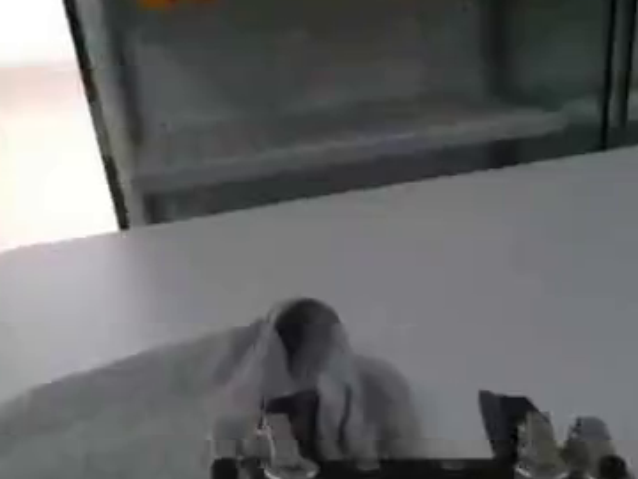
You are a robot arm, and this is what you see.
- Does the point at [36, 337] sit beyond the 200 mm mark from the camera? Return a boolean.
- true
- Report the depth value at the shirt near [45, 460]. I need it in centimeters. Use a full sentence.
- The shirt near [45, 460] appears at a camera distance of 26.5 cm.
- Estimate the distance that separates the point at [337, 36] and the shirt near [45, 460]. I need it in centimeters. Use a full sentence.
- A straight line from the point at [337, 36] to the shirt near [45, 460] would be 133.2 cm long.
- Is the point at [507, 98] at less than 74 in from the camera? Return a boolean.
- true
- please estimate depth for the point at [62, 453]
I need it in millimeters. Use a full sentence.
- The z-distance from the camera to the point at [62, 453] is 267 mm.
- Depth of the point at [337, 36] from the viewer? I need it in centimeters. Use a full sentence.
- Relative to the camera, the point at [337, 36] sits at a depth of 144.6 cm.
